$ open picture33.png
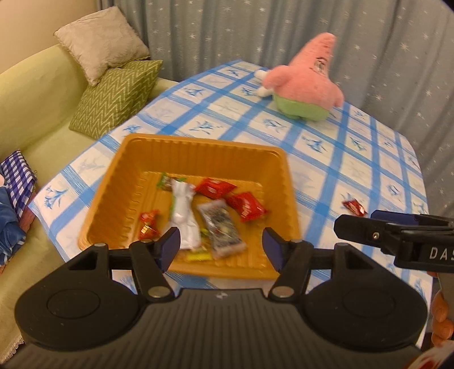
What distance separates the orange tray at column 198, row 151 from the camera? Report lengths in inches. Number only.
13.6
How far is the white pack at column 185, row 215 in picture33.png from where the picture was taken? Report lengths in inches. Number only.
11.4
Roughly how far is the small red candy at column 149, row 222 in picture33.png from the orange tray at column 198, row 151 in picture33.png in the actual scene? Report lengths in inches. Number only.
5.5
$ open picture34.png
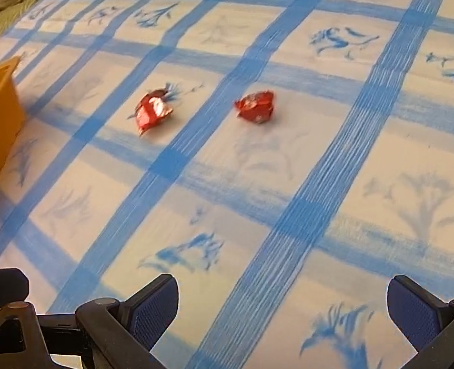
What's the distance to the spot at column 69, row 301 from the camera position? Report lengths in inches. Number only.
10.1
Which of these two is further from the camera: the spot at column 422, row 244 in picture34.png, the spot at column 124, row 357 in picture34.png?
spot at column 422, row 244 in picture34.png
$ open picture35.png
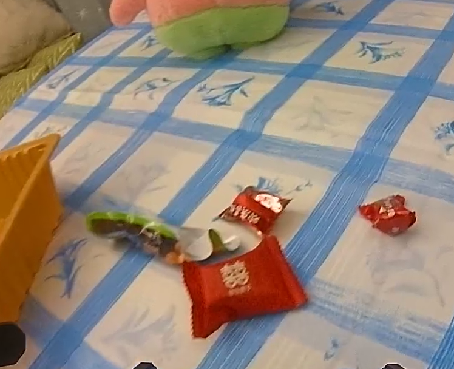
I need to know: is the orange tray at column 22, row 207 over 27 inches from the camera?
No
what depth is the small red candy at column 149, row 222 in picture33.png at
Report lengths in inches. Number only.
11.4
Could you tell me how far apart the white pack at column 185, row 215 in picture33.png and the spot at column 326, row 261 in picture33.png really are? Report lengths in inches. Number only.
9.0
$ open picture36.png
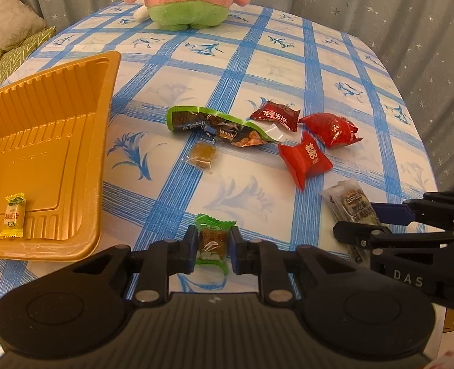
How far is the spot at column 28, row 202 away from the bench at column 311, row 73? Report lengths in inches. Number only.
16.8
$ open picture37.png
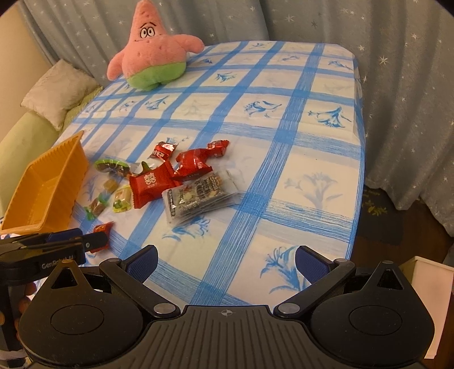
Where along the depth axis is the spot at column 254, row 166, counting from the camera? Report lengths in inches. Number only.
10.3
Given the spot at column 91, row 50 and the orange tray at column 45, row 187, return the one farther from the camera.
spot at column 91, row 50
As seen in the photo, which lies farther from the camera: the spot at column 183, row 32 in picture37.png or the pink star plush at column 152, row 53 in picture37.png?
spot at column 183, row 32 in picture37.png
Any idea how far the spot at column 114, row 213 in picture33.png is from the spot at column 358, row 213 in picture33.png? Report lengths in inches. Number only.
16.5
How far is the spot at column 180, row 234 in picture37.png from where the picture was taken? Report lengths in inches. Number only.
9.3
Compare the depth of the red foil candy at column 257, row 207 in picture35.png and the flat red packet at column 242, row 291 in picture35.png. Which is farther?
red foil candy
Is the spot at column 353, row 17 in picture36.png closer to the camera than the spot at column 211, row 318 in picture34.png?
No
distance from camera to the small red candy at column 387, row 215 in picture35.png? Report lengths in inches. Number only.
10.3
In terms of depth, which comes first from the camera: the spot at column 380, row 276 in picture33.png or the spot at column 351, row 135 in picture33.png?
spot at column 380, row 276 in picture33.png
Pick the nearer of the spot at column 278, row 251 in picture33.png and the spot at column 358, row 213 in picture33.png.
spot at column 278, row 251 in picture33.png
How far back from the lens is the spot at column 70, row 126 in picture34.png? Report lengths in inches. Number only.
14.9
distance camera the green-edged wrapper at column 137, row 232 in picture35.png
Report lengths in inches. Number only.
12.4
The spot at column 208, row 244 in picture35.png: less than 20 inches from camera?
Yes
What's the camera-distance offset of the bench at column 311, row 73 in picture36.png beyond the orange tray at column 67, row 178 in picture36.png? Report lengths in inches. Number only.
5.3
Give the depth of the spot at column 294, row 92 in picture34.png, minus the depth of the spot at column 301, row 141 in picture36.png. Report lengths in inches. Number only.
3.1
